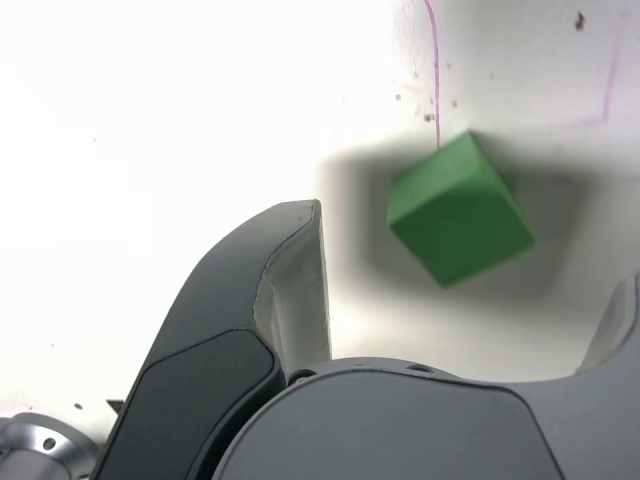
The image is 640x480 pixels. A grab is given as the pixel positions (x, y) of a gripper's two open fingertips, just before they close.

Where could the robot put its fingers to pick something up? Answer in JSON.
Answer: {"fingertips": [[389, 243], [536, 140]]}

